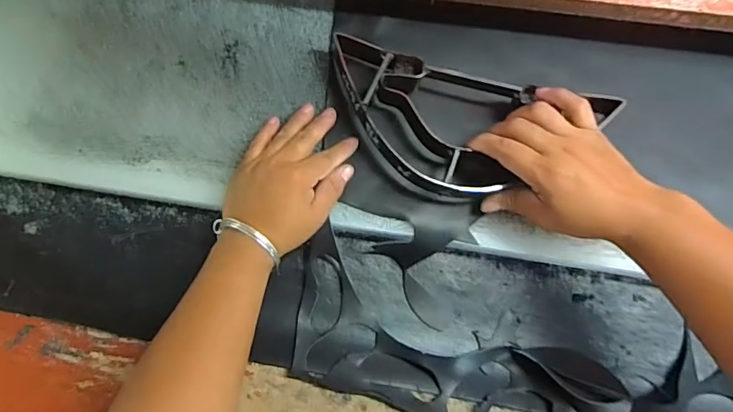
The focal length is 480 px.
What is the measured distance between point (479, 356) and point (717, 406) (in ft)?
0.692

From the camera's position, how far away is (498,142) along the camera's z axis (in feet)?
1.380

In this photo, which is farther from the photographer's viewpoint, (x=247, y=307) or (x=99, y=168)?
(x=99, y=168)

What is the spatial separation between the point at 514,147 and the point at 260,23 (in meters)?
0.280

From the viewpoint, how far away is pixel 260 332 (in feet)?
1.473

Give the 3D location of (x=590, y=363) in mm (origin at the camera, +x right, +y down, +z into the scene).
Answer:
(203, 145, 483)

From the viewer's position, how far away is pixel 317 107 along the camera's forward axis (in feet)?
1.551

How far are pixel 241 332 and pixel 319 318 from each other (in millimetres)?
104

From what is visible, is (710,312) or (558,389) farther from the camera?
(558,389)

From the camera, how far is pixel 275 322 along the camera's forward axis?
454 millimetres

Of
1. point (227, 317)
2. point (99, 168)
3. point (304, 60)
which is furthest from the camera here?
point (304, 60)

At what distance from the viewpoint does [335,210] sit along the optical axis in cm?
45.5

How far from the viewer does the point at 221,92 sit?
0.466 meters

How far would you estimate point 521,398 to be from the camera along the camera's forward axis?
466mm

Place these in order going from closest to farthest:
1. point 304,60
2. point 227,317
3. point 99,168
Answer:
point 227,317, point 99,168, point 304,60

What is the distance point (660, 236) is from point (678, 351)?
186 millimetres

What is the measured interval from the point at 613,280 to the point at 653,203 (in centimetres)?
15.0

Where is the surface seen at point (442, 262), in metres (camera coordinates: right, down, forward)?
(0.073, 0.056, 0.499)

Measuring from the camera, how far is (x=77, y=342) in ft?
1.371

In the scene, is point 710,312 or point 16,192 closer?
point 710,312

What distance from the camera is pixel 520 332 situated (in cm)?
49.2

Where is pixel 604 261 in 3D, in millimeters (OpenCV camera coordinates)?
(214, 50, 478)

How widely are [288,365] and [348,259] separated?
0.117 meters
